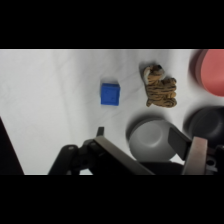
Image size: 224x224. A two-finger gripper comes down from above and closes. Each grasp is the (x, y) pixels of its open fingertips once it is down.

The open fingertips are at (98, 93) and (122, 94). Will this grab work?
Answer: Yes

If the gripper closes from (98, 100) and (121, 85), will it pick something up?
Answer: Yes

